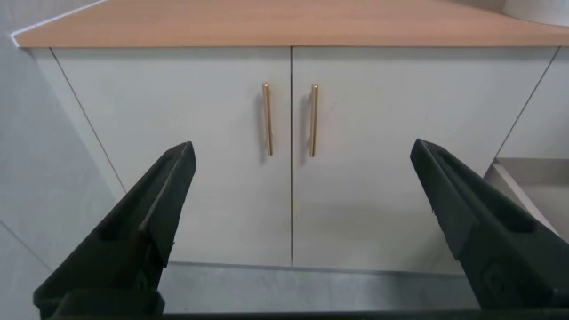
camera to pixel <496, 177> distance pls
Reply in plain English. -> I'd say 615 millimeters.
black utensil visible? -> No.
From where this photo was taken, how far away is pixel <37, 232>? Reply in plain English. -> Pixel <37, 232> sits about 531 millimeters away.
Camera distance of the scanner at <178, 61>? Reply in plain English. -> I don't see the scanner anywhere in the frame.
